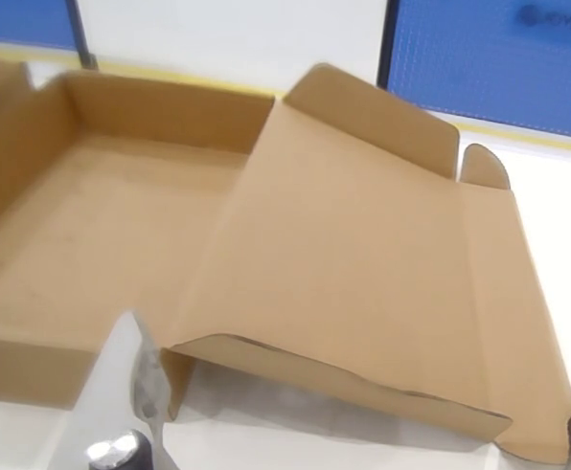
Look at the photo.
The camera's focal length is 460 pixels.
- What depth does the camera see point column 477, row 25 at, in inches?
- approximately 79.8 inches
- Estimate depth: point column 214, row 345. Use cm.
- approximately 22.8 centimetres
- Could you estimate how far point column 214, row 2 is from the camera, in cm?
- approximately 231.2 centimetres
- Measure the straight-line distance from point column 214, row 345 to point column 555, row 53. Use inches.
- approximately 92.3 inches
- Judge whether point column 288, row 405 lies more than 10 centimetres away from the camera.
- yes
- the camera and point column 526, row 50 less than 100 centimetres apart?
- no
